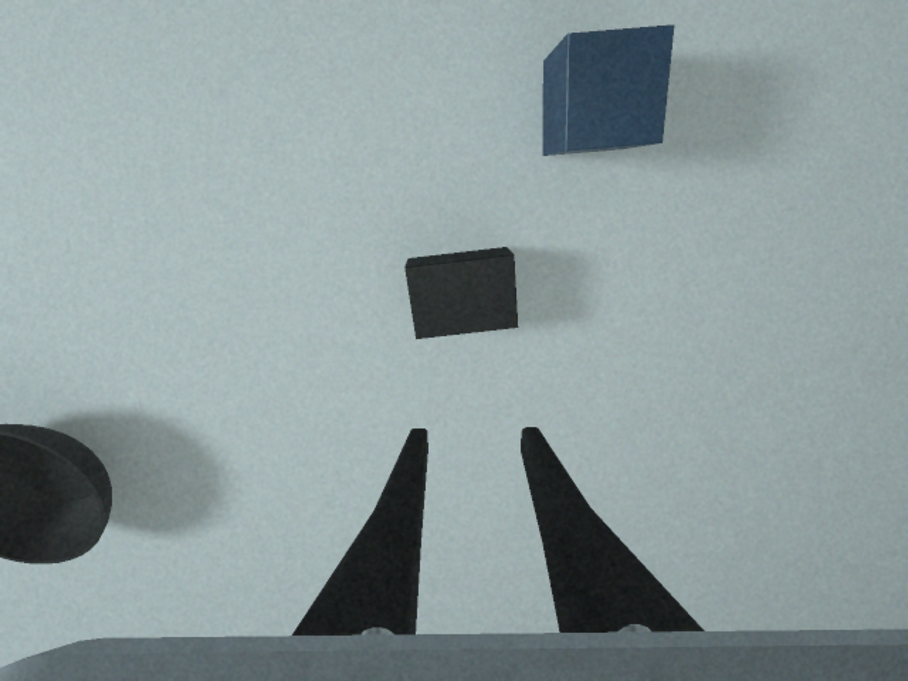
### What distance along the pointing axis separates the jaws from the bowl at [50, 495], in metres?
~0.154 metres

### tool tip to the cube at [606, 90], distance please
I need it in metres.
~0.183 metres

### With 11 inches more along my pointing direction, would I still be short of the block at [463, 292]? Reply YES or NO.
NO

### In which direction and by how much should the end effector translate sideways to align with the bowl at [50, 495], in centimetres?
33.6 centimetres left

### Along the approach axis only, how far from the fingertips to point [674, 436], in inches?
~6.8 inches

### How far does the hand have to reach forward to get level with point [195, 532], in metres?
~0.160 metres

